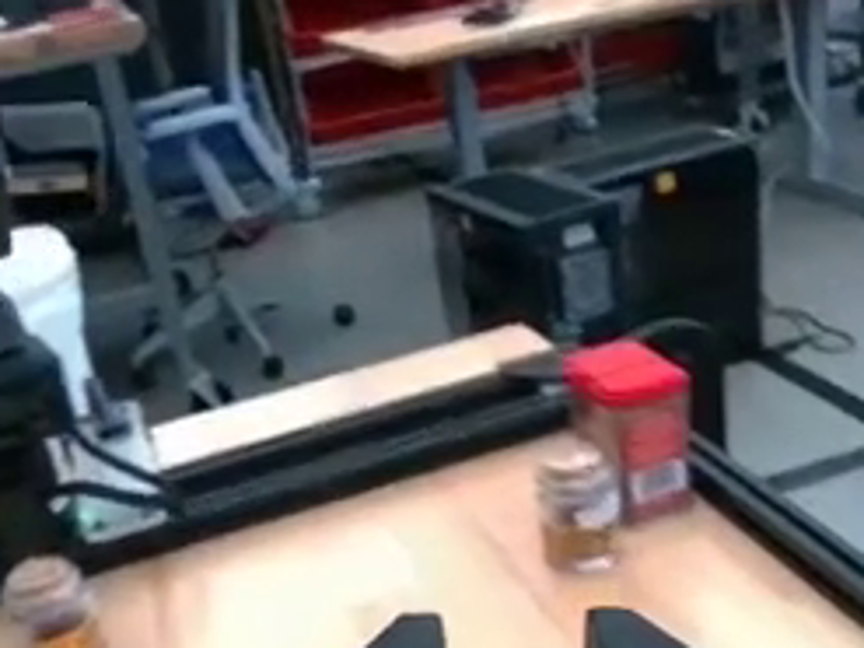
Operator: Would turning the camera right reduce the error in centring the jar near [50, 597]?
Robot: no
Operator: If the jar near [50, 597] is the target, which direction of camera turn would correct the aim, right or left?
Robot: left
